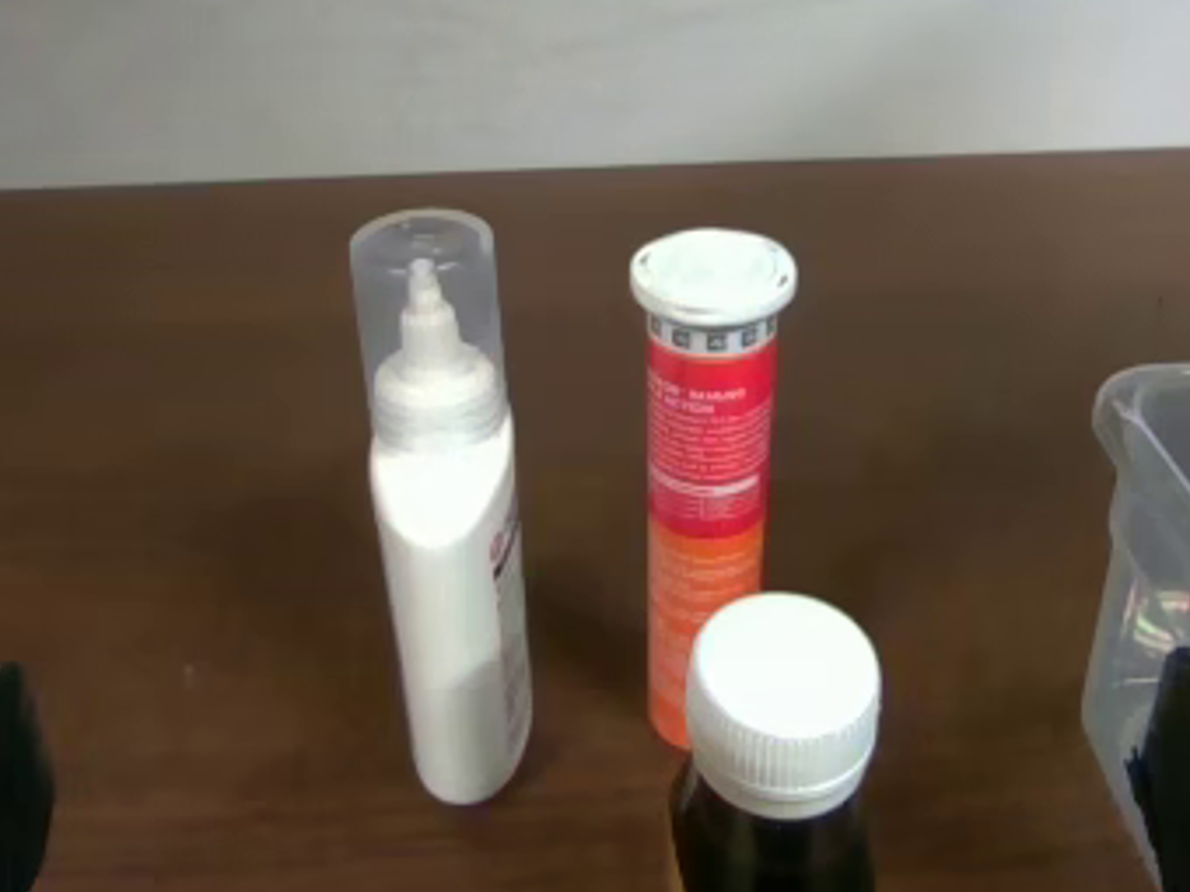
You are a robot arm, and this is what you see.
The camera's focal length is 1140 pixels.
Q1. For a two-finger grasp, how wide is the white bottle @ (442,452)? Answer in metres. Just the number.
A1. 0.028

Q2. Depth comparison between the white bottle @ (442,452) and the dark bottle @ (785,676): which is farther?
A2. white bottle

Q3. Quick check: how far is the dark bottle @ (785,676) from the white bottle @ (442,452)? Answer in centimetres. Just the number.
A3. 9.6

